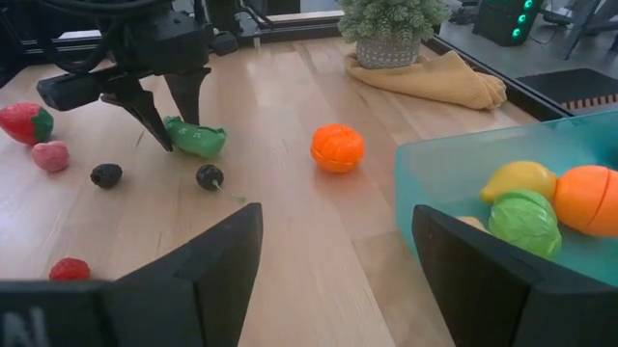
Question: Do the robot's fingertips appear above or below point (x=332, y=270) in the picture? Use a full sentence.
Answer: In the picture, the robot's fingertips are above point (x=332, y=270).

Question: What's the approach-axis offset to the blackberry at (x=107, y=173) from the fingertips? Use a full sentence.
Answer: Measured along the approach axis, the fingertips are short of the blackberry at (x=107, y=173) by 180 mm.

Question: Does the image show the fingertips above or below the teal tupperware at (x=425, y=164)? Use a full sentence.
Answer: The fingertips appear below the teal tupperware at (x=425, y=164) in the image.

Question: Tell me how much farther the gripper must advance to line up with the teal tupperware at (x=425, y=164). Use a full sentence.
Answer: In the gripper's forward direction, the gap from the tips to the teal tupperware at (x=425, y=164) measures 144 mm.

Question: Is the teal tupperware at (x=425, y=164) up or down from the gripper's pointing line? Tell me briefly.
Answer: Move the gripper down.

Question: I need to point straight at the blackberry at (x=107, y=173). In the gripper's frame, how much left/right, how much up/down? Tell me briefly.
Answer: Move 203 mm left and 52 mm down.

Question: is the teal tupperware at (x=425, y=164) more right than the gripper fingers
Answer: yes

